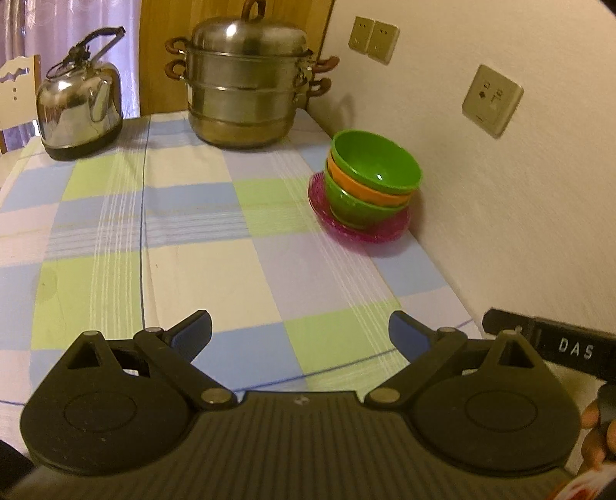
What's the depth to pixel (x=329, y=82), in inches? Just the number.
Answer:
22.2
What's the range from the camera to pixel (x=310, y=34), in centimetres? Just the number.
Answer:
65.6
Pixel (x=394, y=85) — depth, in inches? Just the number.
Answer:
19.5
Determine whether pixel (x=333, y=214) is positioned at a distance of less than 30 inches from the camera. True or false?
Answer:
true
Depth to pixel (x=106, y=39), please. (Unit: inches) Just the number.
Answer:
16.7
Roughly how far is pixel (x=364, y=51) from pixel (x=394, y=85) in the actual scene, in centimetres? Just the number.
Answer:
14.0
